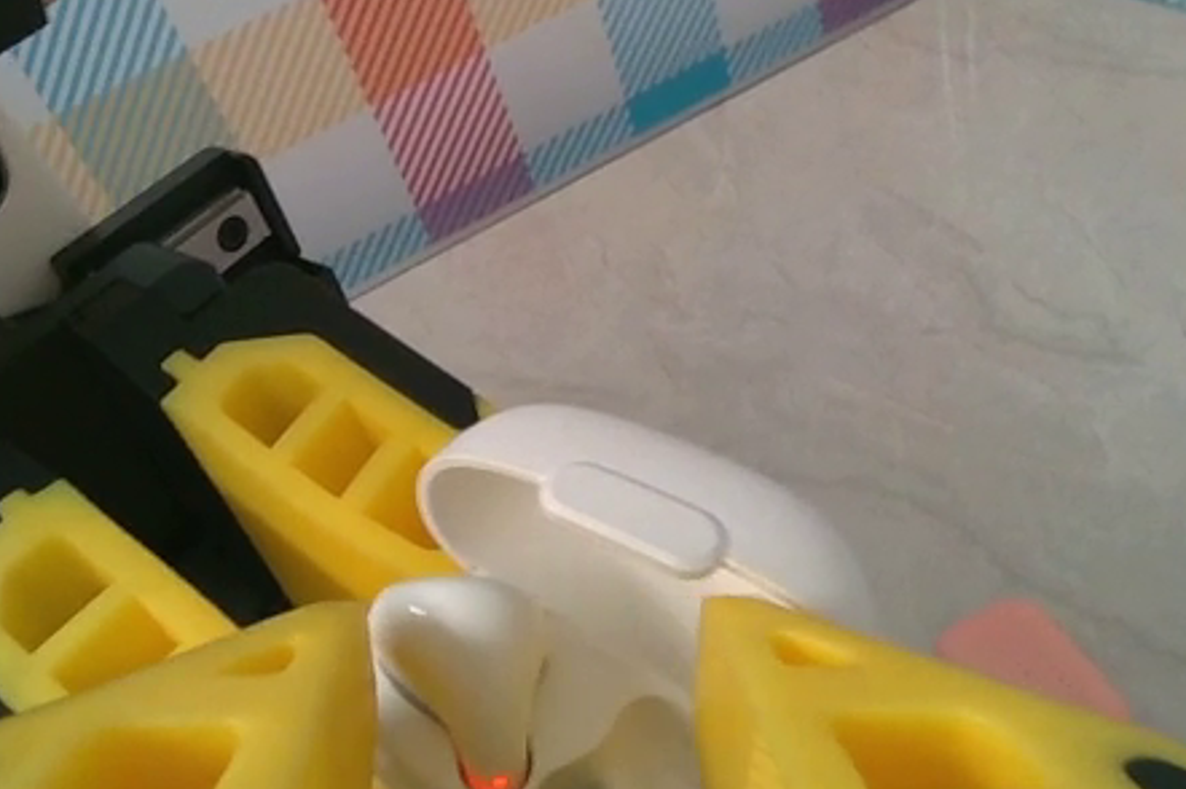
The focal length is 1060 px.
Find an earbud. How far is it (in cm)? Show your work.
Position in the image: (460, 642)
Edge pixels: (458, 578), (458, 768)
Size in the image = 768 − 578 = 190 px
Real size ≈ 1.7 cm
Distance = focal length × real size / size in the image = 1060 × 1.7 / 190 = 9.5 cm
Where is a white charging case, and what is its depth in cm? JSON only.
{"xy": [602, 516], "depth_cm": 8.9}
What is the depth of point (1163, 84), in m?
0.588
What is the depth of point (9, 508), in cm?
11.6
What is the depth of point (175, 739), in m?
0.071
